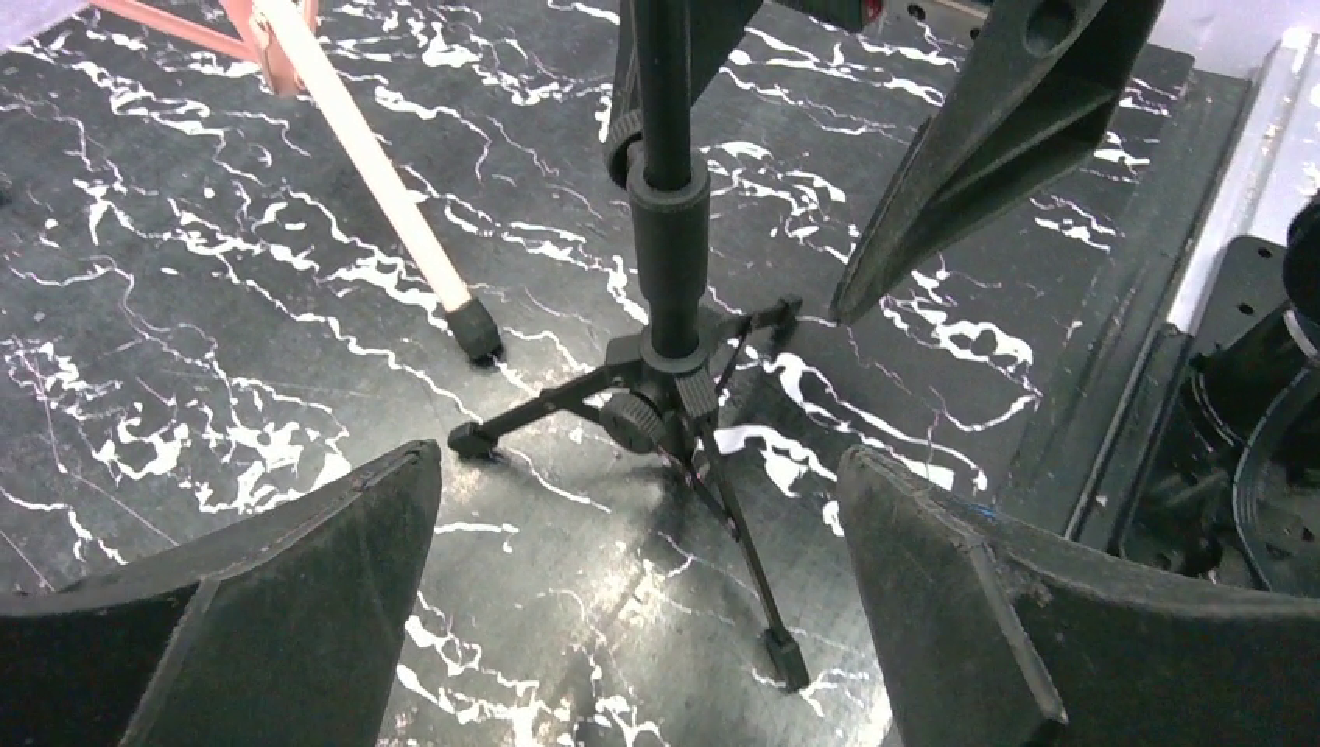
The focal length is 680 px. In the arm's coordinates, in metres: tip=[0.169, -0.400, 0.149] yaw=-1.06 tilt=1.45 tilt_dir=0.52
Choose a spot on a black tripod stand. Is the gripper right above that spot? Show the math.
Black tripod stand: at (657, 416)
Where the gripper would land: (658, 611)
Offset right in the image ≈ 0.003 m
Offset up in the image ≈ 0.038 m
Image right, in the arm's axes = (cos(yaw), sin(yaw)) = (cos(-1.06), sin(-1.06)) = (0.489, -0.872)
Image up, in the arm's axes = (-sin(yaw), cos(yaw)) = (0.872, 0.489)
Move = offset right × image right + offset up × image up = 0.003 × (0.489, -0.872) + 0.038 × (0.872, 0.489) = (0.035, 0.016) m
New position = tip + move = (0.169, -0.400) + (0.035, 0.016) = (0.204, -0.384) m
Distance to move = √(0.035² + 0.016²) = 0.038 m
Lined up (within 0.02 m)? 0.038 ≥ 0.02, so no
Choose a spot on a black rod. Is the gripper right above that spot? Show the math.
Black rod: at (671, 108)
Where the gripper would land: (658, 611)
Offset right in the image ≈ 0.010 m
Offset up in the image ≈ 0.050 m
Image right, in the arm's axes = (cos(yaw), sin(yaw)) = (cos(-1.06), sin(-1.06)) = (0.489, -0.872)
Image up, in the arm's axes = (-sin(yaw), cos(yaw)) = (0.872, 0.489)
Move = offset right × image right + offset up × image up = 0.010 × (0.489, -0.872) + 0.050 × (0.872, 0.489) = (0.048, 0.016) m
New position = tip + move = (0.169, -0.400) + (0.048, 0.016) = (0.217, -0.384) m
Distance to move = √(0.048² + 0.016²) = 0.051 m
Lined up (within 0.02 m)? 0.051 ≥ 0.02, so no
